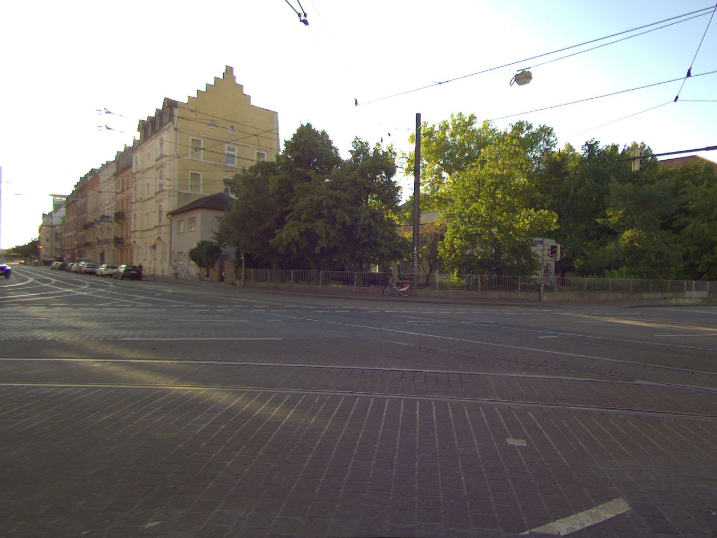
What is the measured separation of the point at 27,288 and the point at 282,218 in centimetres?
1556

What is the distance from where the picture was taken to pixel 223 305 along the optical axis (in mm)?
15480

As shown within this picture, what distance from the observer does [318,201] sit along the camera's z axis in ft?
91.3

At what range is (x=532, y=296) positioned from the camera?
1001 inches

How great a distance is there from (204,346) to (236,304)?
7.93m

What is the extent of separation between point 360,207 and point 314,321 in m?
15.7

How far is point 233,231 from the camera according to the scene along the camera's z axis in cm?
2979

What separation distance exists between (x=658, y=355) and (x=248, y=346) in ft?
25.0

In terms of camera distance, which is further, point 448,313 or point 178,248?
point 178,248

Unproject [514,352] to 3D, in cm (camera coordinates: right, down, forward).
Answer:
(291, 149, 802)

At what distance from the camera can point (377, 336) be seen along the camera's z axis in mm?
9631

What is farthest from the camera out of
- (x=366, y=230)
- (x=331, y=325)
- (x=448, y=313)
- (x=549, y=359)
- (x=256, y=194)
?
(x=256, y=194)

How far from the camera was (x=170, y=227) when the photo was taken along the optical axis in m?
47.4

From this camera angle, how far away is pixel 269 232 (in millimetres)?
30536

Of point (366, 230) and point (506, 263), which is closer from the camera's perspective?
point (506, 263)

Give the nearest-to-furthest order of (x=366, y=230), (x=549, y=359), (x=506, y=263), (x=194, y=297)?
(x=549, y=359) < (x=194, y=297) < (x=506, y=263) < (x=366, y=230)

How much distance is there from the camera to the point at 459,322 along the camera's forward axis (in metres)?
12.5

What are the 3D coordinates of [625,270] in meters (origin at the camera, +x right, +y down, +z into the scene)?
(19.32, 0.07, 30.77)

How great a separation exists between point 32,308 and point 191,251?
92.5ft

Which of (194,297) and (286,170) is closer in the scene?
(194,297)

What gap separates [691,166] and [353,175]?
36952 millimetres

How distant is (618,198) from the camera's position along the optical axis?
33.8 meters

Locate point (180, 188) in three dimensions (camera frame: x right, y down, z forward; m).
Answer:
(-18.81, -8.28, 48.33)
